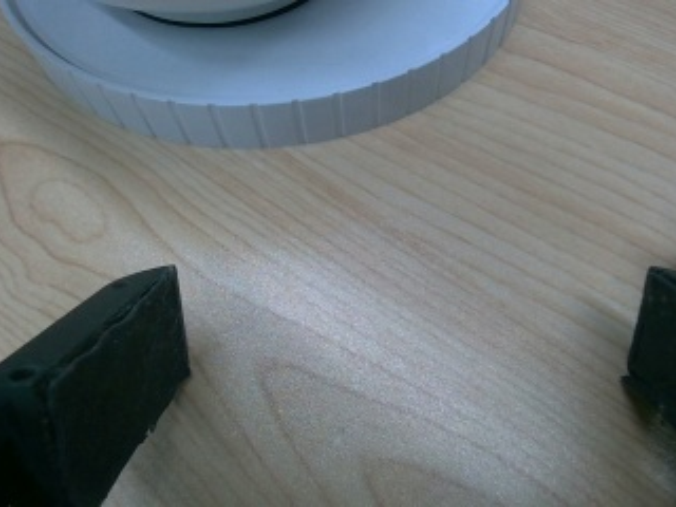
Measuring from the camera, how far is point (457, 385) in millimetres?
92

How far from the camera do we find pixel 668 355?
71 mm

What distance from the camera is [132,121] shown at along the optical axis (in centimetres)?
12.3

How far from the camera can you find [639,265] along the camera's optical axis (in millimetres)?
101

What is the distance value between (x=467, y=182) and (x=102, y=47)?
10.3cm

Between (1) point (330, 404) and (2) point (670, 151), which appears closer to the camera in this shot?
(1) point (330, 404)

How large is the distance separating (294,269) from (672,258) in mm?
87

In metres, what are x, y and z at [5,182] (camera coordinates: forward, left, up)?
(0.122, 0.085, 0.018)

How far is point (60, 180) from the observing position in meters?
0.121

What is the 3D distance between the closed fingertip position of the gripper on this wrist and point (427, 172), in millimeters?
28

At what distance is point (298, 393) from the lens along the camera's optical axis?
0.093 meters

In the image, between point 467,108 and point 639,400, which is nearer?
point 639,400

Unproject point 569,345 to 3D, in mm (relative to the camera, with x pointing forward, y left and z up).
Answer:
(94, -49, -19)

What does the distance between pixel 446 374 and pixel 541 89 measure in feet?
0.284

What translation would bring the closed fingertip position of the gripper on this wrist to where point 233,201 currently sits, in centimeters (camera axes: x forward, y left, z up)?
(0.4, 4.2, 1.9)

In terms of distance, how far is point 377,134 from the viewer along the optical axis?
0.401 feet

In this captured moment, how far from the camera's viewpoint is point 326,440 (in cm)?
8.9

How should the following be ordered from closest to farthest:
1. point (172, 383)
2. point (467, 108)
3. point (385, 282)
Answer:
point (172, 383) → point (385, 282) → point (467, 108)

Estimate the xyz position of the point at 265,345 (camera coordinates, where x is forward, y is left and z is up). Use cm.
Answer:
(9.8, 1.5, -1.9)

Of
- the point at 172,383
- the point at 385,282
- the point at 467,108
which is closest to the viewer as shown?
the point at 172,383

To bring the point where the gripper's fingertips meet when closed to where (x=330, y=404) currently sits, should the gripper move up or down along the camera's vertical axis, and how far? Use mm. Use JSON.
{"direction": "down", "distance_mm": 24}

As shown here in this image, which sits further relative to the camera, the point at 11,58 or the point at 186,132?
the point at 11,58

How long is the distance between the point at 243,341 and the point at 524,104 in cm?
9.7

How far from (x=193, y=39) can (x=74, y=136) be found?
0.136 ft

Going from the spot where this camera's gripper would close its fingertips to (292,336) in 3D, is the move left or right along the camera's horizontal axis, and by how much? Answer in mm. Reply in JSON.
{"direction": "left", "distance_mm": 25}

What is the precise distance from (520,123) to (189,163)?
0.291 ft

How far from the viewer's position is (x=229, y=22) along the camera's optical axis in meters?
0.127
